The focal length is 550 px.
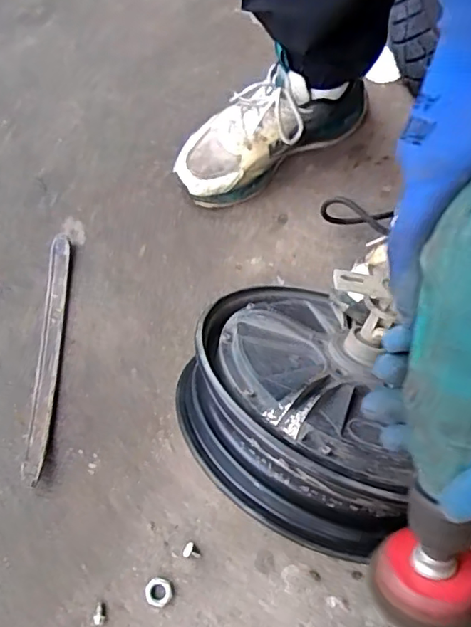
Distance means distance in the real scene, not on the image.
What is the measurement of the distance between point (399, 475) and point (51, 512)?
1.093ft

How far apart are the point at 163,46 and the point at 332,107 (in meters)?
0.276

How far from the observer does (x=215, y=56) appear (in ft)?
2.503

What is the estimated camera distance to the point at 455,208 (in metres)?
0.263

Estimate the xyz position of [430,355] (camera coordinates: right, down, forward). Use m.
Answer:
(0.092, 0.021, 0.275)

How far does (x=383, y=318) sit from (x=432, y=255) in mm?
169

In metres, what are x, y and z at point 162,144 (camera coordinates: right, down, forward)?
(-0.094, -0.213, 0.706)

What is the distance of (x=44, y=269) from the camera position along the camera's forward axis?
0.622m

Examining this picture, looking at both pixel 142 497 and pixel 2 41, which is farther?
pixel 2 41

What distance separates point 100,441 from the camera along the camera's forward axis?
0.554m

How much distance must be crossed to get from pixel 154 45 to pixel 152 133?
5.65 inches

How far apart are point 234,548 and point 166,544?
2.57 inches

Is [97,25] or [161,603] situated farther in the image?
[97,25]

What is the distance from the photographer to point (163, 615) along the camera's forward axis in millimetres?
490

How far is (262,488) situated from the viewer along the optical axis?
0.391 meters

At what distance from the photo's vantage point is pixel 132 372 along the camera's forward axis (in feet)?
1.939

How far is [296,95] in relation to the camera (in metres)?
0.612

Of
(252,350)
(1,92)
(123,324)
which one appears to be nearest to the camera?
(252,350)

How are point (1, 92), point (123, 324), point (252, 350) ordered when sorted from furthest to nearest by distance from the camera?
point (1, 92) → point (123, 324) → point (252, 350)

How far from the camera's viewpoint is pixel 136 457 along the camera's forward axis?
551 millimetres

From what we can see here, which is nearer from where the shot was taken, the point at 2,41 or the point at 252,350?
the point at 252,350

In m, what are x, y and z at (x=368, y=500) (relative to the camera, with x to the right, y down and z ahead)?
(0.086, 0.123, 0.367)

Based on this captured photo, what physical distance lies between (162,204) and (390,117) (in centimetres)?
32.4
